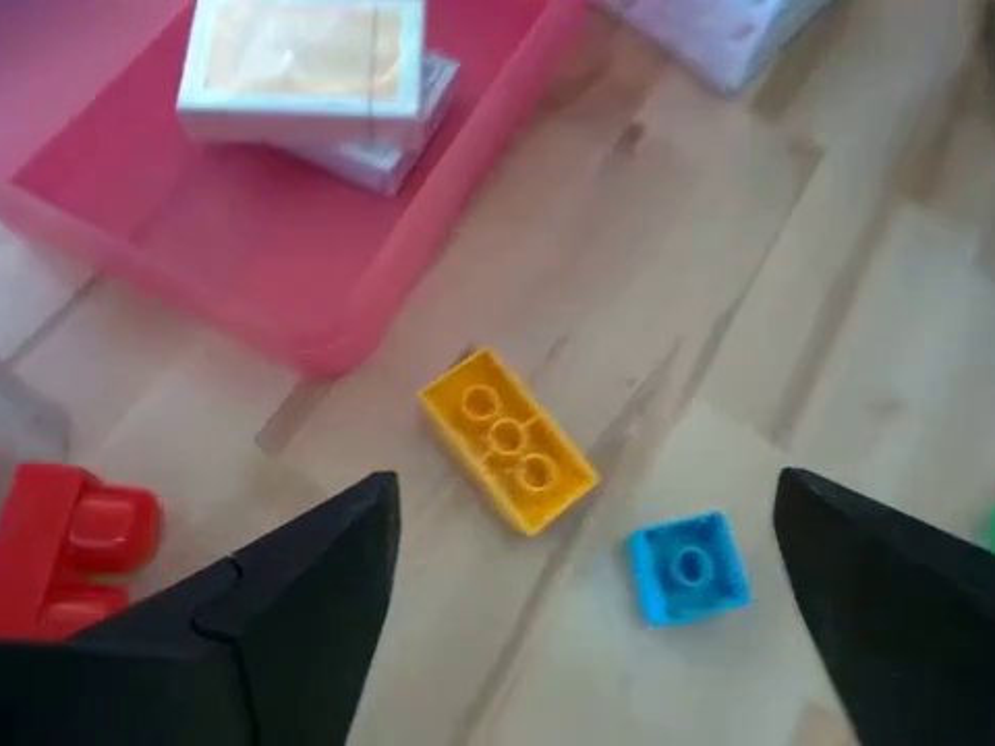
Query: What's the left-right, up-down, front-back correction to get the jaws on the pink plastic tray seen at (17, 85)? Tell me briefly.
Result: 216mm left, 75mm up and 191mm forward, relative to the hand.
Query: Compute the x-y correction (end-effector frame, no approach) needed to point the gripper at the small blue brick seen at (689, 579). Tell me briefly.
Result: 44mm right and 89mm down should do it.
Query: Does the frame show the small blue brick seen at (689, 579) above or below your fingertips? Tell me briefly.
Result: In the frame, the small blue brick seen at (689, 579) is below the fingertips.
